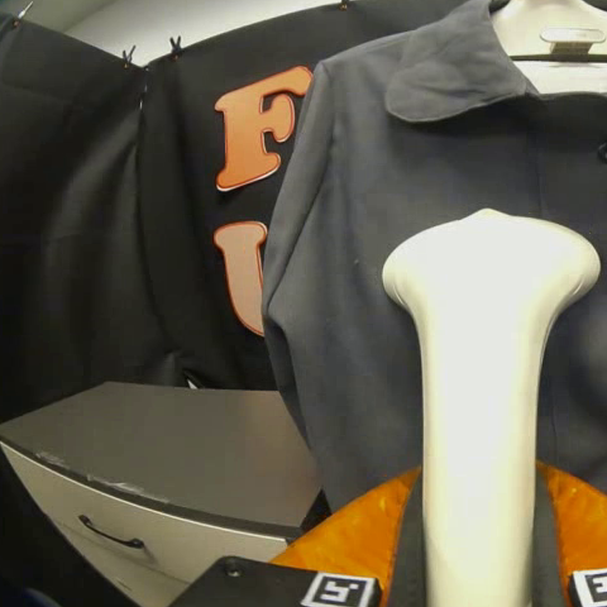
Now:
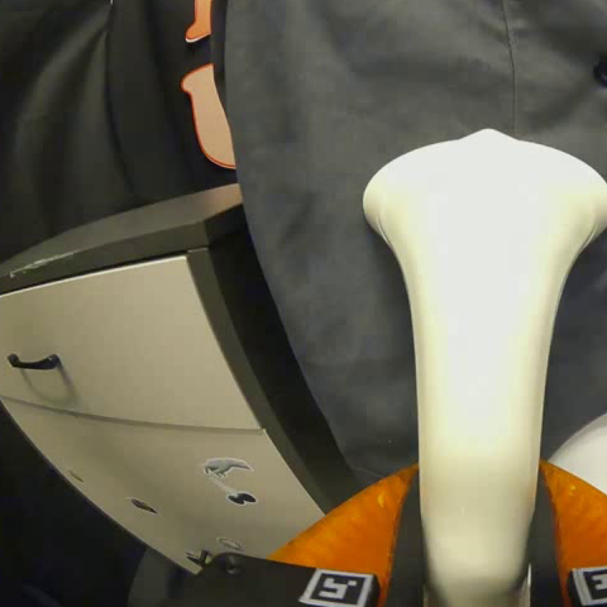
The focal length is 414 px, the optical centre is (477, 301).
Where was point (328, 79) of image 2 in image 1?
[396, 434]
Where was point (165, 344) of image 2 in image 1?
hidden
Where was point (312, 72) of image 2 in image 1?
[381, 427]
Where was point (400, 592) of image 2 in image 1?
on the gripper
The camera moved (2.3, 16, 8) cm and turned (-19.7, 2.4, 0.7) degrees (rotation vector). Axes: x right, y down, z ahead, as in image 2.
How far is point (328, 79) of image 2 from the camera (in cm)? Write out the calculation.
Same point in image 1: (396, 434)
Lens distortion: too large to triangulate
Estimated depth ≈ 20.0 cm
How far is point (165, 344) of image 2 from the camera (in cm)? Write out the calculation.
Same point in image 1: hidden, so can't triangulate
Estimated depth ≈ 24.4 cm
